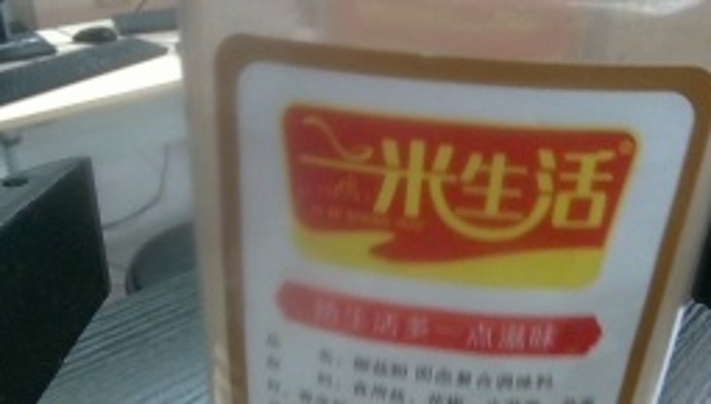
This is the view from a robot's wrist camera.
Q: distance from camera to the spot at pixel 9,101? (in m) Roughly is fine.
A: 1.07
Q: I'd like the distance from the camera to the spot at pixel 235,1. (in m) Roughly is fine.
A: 0.06
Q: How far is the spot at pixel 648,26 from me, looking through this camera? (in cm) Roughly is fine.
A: 6
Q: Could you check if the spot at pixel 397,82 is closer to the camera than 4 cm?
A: no
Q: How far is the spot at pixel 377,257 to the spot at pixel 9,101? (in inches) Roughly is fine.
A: 47
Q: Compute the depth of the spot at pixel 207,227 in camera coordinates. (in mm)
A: 69
